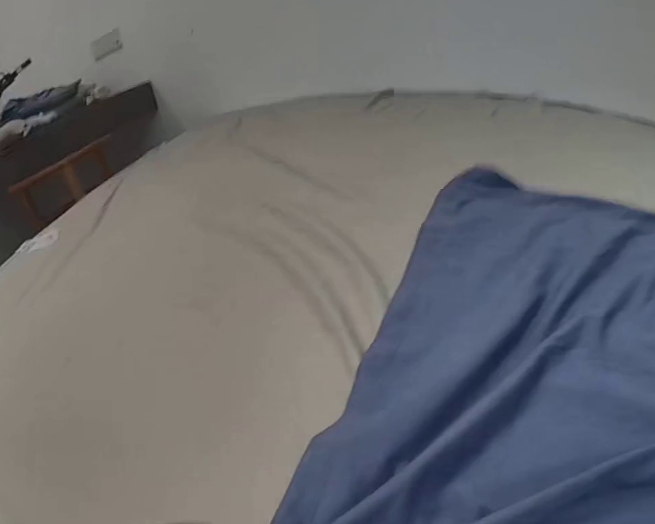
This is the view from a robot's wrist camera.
In this image, the depth of pixel x=97, y=179 is roughly 141.1 centimeters.
Of the two, pixel x=63, y=478 and pixel x=185, y=135, the one nearest the camera is pixel x=63, y=478.
Comparing pixel x=379, y=177 with pixel x=430, y=198, the nearer to the camera is pixel x=430, y=198.
Pixel x=249, y=451 has a depth from the camera of 21.4 centimeters.
distance from pixel x=63, y=478 to pixel x=531, y=352 is roughly 35.5 centimeters
Looking through the camera, pixel x=531, y=352 is about 23.3 centimeters away.
The straight-line distance between pixel x=249, y=451 and pixel x=185, y=135 is 124.4 centimeters.
